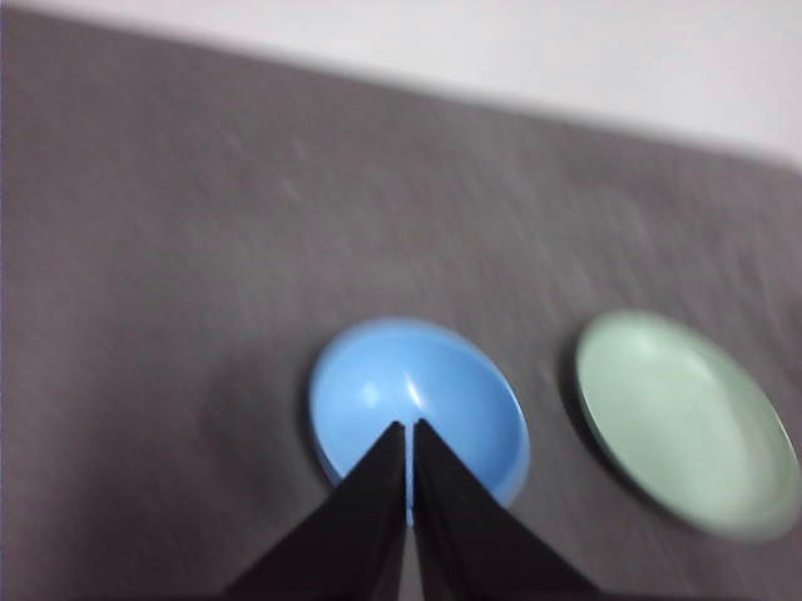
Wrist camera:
Which way — left or right — should the gripper slide to avoid the blue bowl near 385,372?
right
What's the sideways direction that gets the gripper in line with the green plate near 674,412?
right
